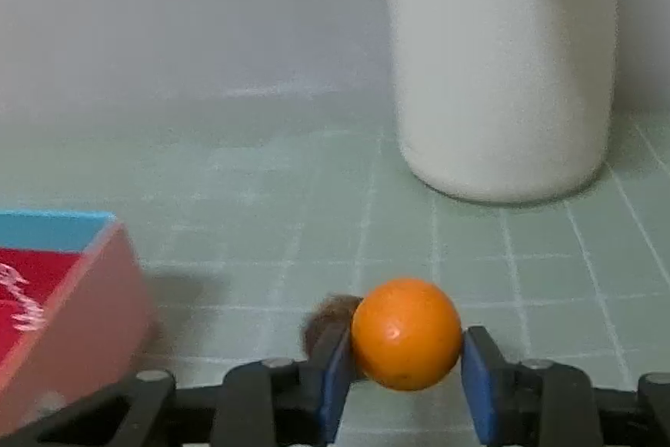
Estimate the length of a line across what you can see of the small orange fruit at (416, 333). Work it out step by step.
Actual span ≈ 2.7 cm
Edge pixels: (351, 333), (461, 333)
Span in the image = 461 − 351 = 110 px
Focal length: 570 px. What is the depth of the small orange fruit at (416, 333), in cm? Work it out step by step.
Distance = focal length × actual span / span in the image = 570 × 2.7 / 110 = 14.0 cm
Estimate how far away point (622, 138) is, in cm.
37.7
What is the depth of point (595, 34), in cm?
27.1
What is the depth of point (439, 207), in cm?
31.3
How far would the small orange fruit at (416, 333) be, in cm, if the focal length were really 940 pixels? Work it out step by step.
Distance = focal length × actual span / span in the image = 940 × 2.7 / 110 = 23.1 cm
